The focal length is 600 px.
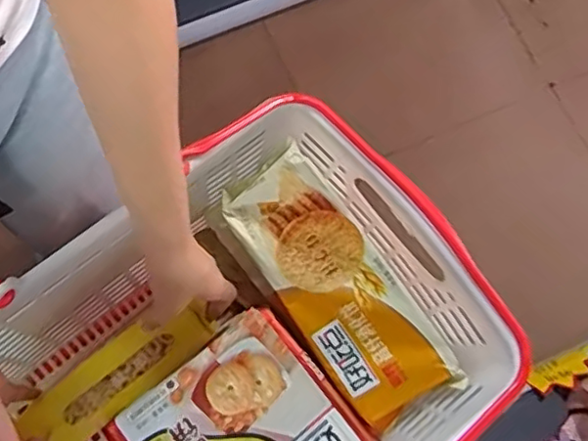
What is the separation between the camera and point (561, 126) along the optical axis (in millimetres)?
1258

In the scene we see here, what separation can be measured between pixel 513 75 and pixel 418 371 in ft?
3.095

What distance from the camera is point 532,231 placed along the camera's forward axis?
1.308 m

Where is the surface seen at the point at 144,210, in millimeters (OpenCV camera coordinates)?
(-104, -7, 410)

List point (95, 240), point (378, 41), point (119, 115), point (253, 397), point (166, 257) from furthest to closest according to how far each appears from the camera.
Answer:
1. point (378, 41)
2. point (253, 397)
3. point (95, 240)
4. point (166, 257)
5. point (119, 115)

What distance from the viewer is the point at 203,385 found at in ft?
1.662

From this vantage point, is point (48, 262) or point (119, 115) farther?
point (48, 262)

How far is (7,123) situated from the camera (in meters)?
0.434

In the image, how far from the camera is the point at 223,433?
0.499m

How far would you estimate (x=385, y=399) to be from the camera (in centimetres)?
52.2

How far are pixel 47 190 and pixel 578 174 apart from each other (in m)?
1.061

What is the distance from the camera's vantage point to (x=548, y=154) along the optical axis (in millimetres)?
1282

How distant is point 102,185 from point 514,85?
0.974 meters

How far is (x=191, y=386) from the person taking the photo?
1.644 feet

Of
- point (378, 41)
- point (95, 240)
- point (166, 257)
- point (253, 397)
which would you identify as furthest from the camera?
point (378, 41)

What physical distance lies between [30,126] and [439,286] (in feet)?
1.201

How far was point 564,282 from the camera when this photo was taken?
1.269 m

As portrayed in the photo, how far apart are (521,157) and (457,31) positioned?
299 mm

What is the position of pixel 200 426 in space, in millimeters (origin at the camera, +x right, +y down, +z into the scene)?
(-78, 169, 497)

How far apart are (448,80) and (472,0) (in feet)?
0.556

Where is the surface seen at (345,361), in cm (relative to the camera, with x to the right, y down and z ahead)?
(4.3, 12.0, 52.8)

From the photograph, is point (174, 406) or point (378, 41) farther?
point (378, 41)

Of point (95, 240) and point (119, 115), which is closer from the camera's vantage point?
point (119, 115)
